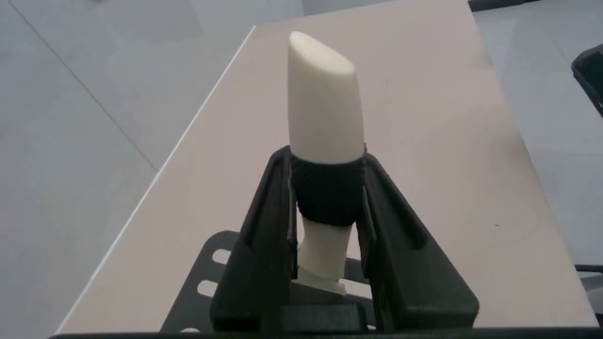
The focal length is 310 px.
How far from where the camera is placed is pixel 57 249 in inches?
15.39

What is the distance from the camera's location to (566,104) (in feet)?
5.177

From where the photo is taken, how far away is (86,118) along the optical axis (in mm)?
426

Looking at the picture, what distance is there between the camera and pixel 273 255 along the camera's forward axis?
0.071 meters

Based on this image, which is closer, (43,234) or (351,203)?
(351,203)

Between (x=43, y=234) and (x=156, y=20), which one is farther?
(x=156, y=20)

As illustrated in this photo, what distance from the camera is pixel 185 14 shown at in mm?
617

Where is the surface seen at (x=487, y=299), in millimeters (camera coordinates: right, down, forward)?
(185, 124, 300)

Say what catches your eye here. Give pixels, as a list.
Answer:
- white utensil handle (325, 94)

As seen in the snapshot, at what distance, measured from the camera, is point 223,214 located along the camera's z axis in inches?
18.50

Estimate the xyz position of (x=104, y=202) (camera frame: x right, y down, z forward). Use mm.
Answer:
(-291, 43, 455)

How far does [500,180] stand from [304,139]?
400 mm

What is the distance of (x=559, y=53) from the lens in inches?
73.92

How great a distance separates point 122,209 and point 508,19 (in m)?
2.804

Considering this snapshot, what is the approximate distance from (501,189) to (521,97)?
1.676 m

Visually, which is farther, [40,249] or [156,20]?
[156,20]

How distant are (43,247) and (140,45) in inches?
13.31

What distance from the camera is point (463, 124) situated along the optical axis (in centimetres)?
47.2
